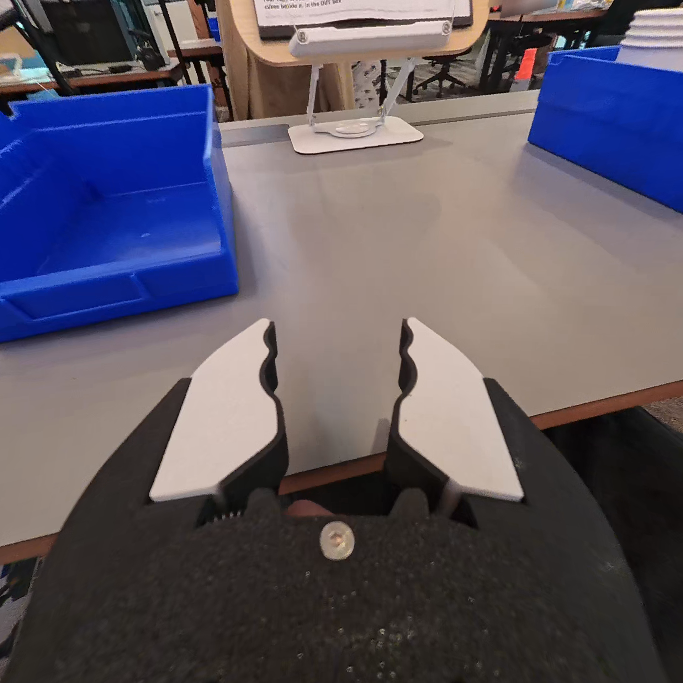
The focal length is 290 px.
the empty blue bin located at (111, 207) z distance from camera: 14 inches.
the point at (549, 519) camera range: 2 inches.
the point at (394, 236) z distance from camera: 12 inches.
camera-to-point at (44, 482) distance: 6 inches.
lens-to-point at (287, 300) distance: 9 inches.
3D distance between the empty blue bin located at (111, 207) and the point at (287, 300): 12 inches.
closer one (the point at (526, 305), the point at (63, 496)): The point at (63, 496).
